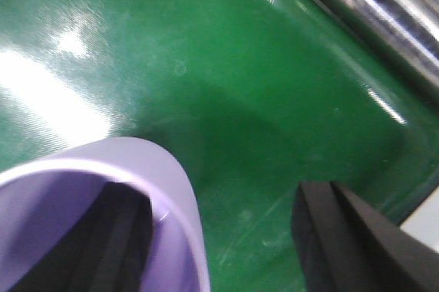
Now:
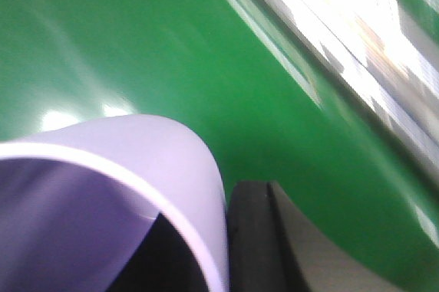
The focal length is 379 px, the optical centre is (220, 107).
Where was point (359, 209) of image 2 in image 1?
[305, 99]
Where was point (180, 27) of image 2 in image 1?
out of view
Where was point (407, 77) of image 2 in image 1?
out of view
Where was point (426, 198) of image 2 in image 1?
[386, 71]
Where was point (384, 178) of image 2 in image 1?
[335, 55]
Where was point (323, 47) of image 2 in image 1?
out of view
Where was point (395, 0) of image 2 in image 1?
out of view
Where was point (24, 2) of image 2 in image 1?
out of view
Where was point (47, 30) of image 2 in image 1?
out of view
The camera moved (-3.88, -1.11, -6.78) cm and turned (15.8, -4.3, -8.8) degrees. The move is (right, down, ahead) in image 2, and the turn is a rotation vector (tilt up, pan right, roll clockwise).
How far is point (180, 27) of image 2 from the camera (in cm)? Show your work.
Same point in image 1: out of view, so can't triangulate
Estimated depth: about 29.1 cm
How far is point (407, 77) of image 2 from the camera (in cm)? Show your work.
Same point in image 1: out of view, so can't triangulate
Estimated depth: about 28.4 cm
